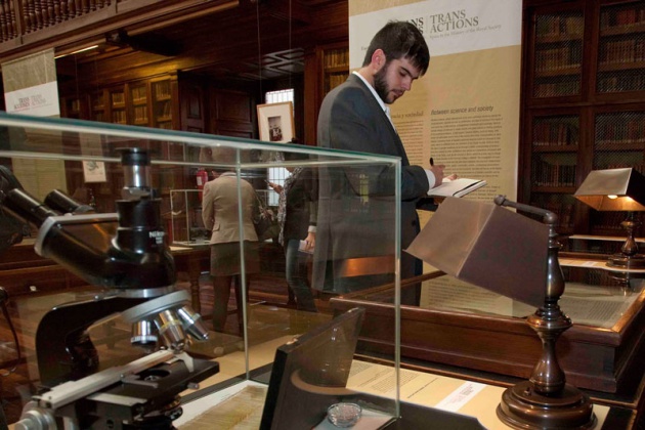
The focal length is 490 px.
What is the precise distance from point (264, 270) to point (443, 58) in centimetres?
174

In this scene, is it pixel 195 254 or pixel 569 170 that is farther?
pixel 569 170

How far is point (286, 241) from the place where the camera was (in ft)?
8.08

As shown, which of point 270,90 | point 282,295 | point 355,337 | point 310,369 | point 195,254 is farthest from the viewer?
point 270,90

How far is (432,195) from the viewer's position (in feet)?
5.49

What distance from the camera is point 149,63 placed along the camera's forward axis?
19.4ft

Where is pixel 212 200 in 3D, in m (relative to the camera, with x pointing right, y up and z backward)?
(-0.31, 0.04, -1.39)

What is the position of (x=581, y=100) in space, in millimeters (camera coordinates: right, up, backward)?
(2016, 890, -3801)

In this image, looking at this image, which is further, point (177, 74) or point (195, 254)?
point (177, 74)

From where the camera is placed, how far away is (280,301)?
2076 mm

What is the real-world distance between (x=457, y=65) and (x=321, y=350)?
2.47 meters

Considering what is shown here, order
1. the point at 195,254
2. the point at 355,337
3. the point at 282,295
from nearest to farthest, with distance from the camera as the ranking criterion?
the point at 355,337, the point at 195,254, the point at 282,295

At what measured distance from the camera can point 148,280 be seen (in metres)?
0.54

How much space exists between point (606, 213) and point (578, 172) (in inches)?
15.4

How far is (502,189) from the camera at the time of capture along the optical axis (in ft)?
9.14

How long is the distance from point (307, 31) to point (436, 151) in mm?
2094

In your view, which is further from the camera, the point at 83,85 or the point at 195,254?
the point at 83,85

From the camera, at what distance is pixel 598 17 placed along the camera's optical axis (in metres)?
3.63

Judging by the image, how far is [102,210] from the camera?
673 mm

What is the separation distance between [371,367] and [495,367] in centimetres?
31

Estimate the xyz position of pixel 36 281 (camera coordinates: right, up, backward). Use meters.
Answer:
(-0.81, -0.19, -1.38)

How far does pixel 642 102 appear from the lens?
141 inches

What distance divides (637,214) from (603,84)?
3.35 ft
